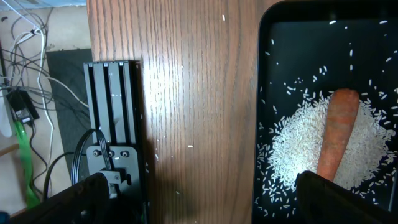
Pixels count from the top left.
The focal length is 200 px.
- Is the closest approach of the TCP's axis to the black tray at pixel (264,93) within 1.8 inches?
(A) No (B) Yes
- A
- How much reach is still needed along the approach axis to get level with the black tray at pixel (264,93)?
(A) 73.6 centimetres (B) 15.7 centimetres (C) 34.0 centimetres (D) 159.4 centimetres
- B
